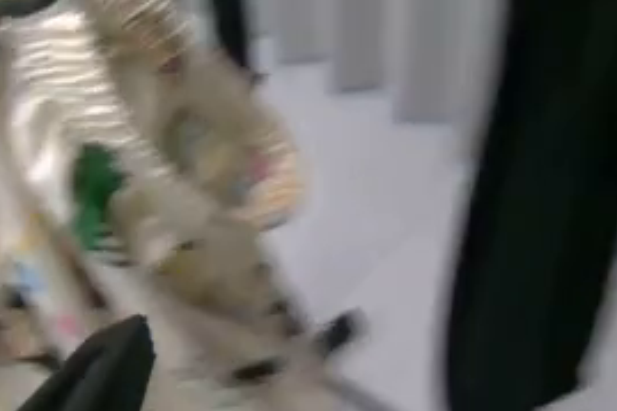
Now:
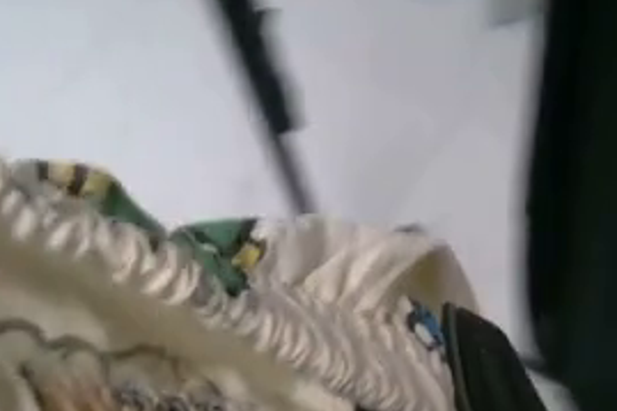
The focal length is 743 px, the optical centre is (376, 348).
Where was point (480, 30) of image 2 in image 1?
[433, 163]
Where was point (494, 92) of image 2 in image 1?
[445, 215]
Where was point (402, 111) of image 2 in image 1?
[361, 215]
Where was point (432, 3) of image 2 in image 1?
[403, 132]
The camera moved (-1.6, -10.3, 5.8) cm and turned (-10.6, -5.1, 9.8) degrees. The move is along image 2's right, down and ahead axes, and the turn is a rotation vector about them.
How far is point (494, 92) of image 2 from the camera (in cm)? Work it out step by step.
Same point in image 1: (445, 215)
Lens distortion: small
With the camera's turn undone = (445, 215) rotated by (10.6, 5.1, -9.8) degrees = (480, 48)
Disparity in y = 48 - 92 = -44 px
Pixels from centre = 48 - 348 = -300 px
Depth = (focal length · move down - pixels from centre · move ahead) / disparity = (743 · (-10.3) - (-300) · 5.8) / (-44) = (-7652.9 - (-1740)) / (-44) = -5912.9 / (-44) = 134.4 cm
